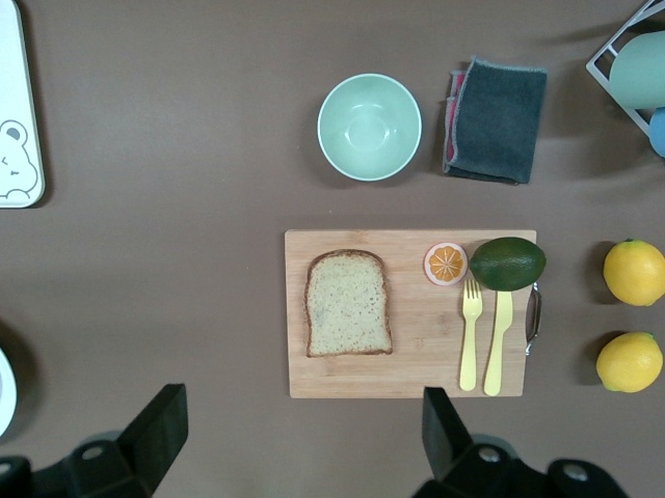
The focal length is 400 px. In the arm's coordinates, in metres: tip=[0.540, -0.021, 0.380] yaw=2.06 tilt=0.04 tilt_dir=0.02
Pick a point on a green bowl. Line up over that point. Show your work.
Green bowl: at (370, 125)
Where the gripper would land: (329, 253)
Error right in the image ≈ 0.053 m
Error up in the image ≈ 0.163 m
Image right, in the arm's axes = (cos(yaw), sin(yaw)) = (cos(2.06), sin(2.06)) = (-0.470, 0.883)
Image up, in the arm's axes = (-sin(yaw), cos(yaw)) = (-0.883, -0.470)
Move = error right × image right + error up × image up = 0.053 × (-0.470, 0.883) + 0.163 × (-0.883, -0.470) = (-0.169, -0.030) m
Goal = tip + move = (0.540, -0.021) + (-0.169, -0.030) = (0.371, -0.051) m
Length of the move = √((-0.169)² + (-0.030)²) = 0.172 m
Already lined up (within 0.02 m)? 0.172 ≥ 0.02, so no
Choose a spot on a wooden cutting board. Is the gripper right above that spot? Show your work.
Wooden cutting board: at (426, 310)
Where the gripper would land: (329, 253)
Error right in the image ≈ 0.130 m
Error up in the image ≈ -0.079 m
Image right, in the arm's axes = (cos(yaw), sin(yaw)) = (cos(2.06), sin(2.06)) = (-0.470, 0.883)
Image up, in the arm's axes = (-sin(yaw), cos(yaw)) = (-0.883, -0.470)
Move = error right × image right + error up × image up = 0.130 × (-0.470, 0.883) + (-0.079) × (-0.883, -0.470) = (0.009, 0.152) m
Goal = tip + move = (0.540, -0.021) + (0.009, 0.152) = (0.549, 0.131) m
Length of the move = √(0.009² + 0.152²) = 0.152 m
Lined up (within 0.02 m)? 0.152 ≥ 0.02, so no
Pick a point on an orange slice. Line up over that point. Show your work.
Orange slice: at (447, 264)
Where the gripper would land: (329, 253)
Error right in the image ≈ 0.154 m
Error up in the image ≈ -0.014 m
Image right, in the arm's axes = (cos(yaw), sin(yaw)) = (cos(2.06), sin(2.06)) = (-0.470, 0.883)
Image up, in the arm's axes = (-sin(yaw), cos(yaw)) = (-0.883, -0.470)
Move = error right × image right + error up × image up = 0.154 × (-0.470, 0.883) + (-0.014) × (-0.883, -0.470) = (-0.060, 0.143) m
Goal = tip + move = (0.540, -0.021) + (-0.060, 0.143) = (0.480, 0.122) m
Length of the move = √((-0.060)² + 0.143²) = 0.155 m
Already lined up (within 0.02 m)? 0.155 ≥ 0.02, so no
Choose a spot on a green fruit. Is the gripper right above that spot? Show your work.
Green fruit: at (506, 264)
Where the gripper would land: (329, 253)
Error right in the image ≈ 0.209 m
Error up in the image ≈ -0.005 m
Image right, in the arm's axes = (cos(yaw), sin(yaw)) = (cos(2.06), sin(2.06)) = (-0.470, 0.883)
Image up, in the arm's axes = (-sin(yaw), cos(yaw)) = (-0.883, -0.470)
Move = error right × image right + error up × image up = 0.209 × (-0.470, 0.883) + (-0.005) × (-0.883, -0.470) = (-0.094, 0.187) m
Goal = tip + move = (0.540, -0.021) + (-0.094, 0.187) = (0.446, 0.166) m
Length of the move = √((-0.094)² + 0.187²) = 0.209 m
Lined up (within 0.02 m)? 0.209 ≥ 0.02, so no
